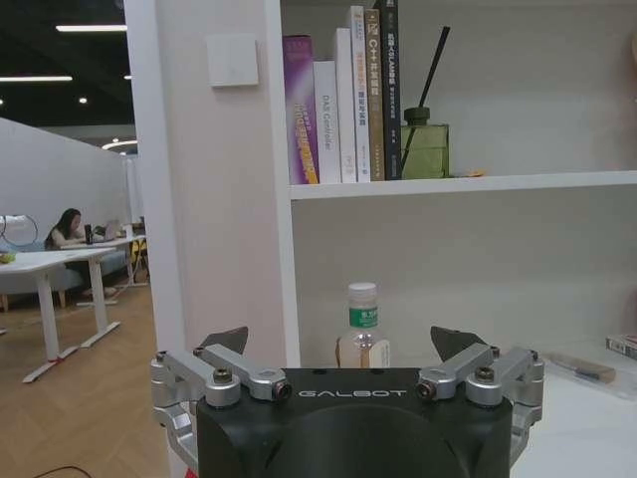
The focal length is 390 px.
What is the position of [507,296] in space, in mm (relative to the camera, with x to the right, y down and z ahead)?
(385, 106, 799)

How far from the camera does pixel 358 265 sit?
30.15 inches

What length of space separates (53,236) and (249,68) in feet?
15.17

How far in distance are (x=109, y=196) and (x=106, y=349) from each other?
2842 mm

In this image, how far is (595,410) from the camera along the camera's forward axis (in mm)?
574

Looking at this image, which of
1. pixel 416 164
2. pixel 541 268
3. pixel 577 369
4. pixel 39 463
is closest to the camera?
pixel 416 164

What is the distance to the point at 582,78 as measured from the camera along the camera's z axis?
0.76 m

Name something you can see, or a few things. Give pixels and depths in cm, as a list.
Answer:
- bottle (362, 298): 54.2 cm

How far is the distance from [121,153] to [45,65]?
5.201 ft

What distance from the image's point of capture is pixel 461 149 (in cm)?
75.8

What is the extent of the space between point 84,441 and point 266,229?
1.76m

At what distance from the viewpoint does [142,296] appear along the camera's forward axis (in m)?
4.63

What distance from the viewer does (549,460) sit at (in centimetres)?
45.4

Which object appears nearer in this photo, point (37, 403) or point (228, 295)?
point (228, 295)

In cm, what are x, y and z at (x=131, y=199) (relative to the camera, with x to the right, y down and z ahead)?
(-267.3, -64.1, 557.8)

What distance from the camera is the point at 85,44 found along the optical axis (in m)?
5.44

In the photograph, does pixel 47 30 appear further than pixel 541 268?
Yes

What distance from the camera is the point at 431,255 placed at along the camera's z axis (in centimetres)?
77.6
